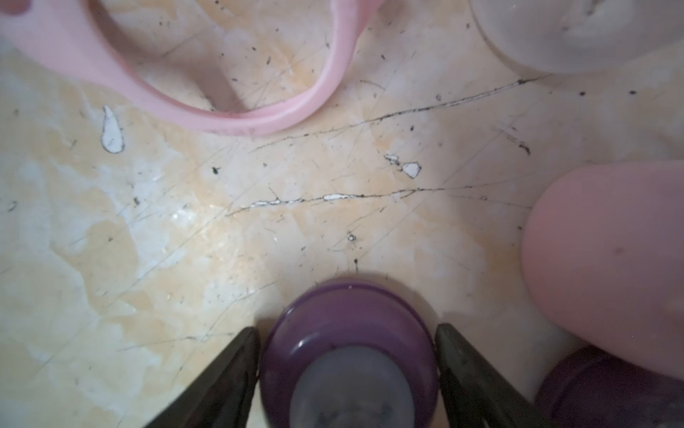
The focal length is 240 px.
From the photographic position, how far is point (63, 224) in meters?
0.094

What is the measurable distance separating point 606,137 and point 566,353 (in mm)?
87

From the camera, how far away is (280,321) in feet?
0.298

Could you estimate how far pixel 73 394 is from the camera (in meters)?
0.097

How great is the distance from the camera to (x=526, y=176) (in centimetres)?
9.9

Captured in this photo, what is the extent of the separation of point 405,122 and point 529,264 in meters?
0.074

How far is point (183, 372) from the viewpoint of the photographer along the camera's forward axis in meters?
0.098

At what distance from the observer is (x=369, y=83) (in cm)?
9.5

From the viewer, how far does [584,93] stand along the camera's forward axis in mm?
99

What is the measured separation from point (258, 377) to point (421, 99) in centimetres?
12.1

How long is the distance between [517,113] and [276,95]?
98mm

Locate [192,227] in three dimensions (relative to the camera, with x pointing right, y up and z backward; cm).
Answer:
(-6.1, -0.6, -9.6)

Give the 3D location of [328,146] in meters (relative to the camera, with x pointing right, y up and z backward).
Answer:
(-0.006, 0.024, -0.096)

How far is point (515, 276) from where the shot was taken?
0.330ft

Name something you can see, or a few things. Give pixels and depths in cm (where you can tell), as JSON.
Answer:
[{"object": "loose pink handle ring", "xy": [259, 118]}, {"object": "pink cap", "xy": [606, 259], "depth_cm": 7.2}, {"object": "purple teat collar", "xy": [333, 315]}]
